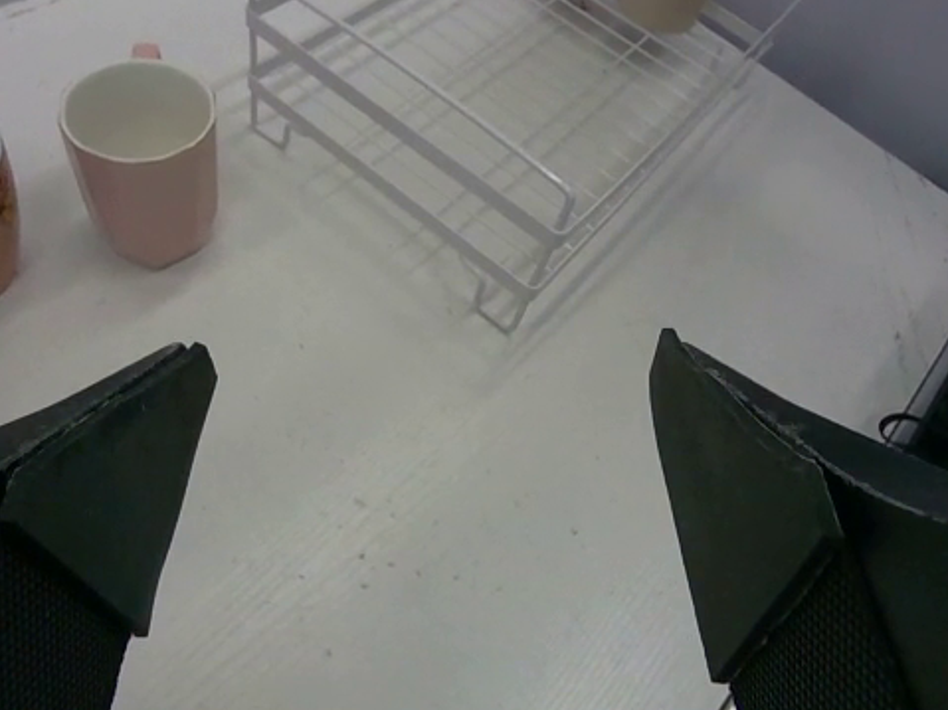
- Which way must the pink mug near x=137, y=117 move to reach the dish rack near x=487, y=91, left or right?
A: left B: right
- B
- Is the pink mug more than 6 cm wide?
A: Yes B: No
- A
